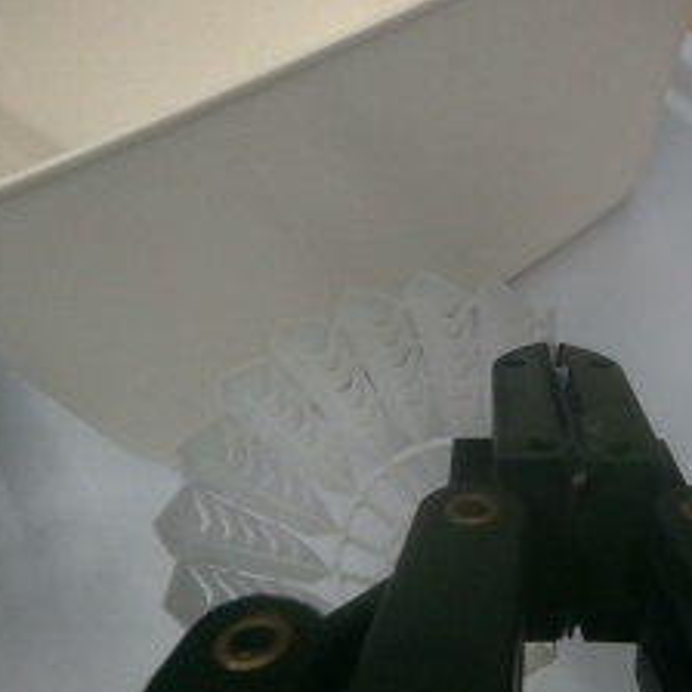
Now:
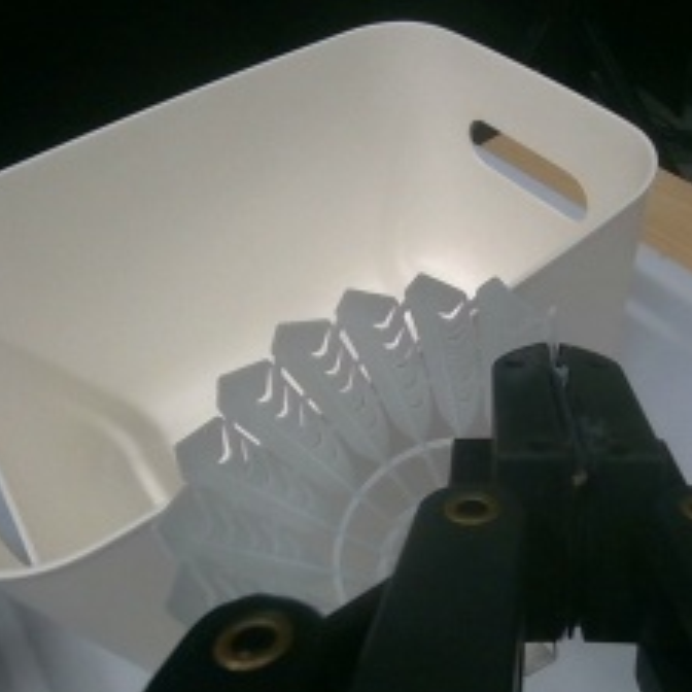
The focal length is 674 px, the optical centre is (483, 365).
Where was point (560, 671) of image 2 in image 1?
hidden
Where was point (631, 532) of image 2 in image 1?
on the gripper
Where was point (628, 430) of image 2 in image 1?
on the gripper
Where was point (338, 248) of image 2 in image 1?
out of view
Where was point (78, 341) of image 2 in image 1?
[12, 66]
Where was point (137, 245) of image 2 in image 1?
out of view
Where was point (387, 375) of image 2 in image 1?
moved
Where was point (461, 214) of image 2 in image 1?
out of view
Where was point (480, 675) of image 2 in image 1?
on the gripper
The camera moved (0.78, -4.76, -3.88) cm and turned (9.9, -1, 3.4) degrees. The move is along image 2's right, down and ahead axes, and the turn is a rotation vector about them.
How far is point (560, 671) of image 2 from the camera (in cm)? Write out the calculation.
Same point in image 1: hidden, so can't triangulate
Depth by eye ≈ 27.5 cm
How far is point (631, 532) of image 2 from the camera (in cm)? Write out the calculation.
Same point in image 1: it moves with the camera, so can't triangulate
Depth by eye ≈ 7.8 cm
